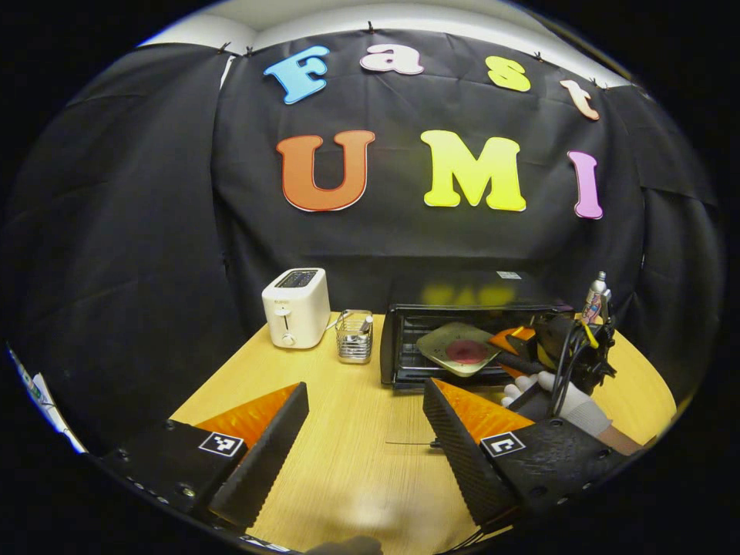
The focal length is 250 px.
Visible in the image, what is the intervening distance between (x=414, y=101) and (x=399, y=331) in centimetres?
76.6

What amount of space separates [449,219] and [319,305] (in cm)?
45.0

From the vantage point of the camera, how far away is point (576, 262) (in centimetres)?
64.9

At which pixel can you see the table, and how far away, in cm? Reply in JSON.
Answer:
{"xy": [341, 462], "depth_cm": 24.8}

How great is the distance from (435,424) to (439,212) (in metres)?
0.66

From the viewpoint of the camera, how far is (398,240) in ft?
2.29

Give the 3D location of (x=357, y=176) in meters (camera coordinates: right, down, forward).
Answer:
(-0.037, -0.335, 0.661)

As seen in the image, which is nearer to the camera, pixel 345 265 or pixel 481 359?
pixel 481 359

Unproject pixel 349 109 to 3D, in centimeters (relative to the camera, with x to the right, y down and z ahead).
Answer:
(-6.5, -60.2, 60.3)

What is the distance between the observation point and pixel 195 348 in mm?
598

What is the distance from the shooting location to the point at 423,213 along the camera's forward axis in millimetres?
673

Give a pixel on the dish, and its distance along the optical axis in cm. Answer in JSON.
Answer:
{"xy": [458, 348], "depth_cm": 40.9}

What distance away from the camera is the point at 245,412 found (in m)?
0.09

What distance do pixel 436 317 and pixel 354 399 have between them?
21.9cm

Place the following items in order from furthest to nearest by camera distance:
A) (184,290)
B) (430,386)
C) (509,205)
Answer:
1. (509,205)
2. (184,290)
3. (430,386)

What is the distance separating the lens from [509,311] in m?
0.32

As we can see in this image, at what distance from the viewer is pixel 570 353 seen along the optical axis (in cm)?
18.9

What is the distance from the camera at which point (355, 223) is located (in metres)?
0.69

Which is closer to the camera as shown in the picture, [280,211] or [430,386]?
[430,386]
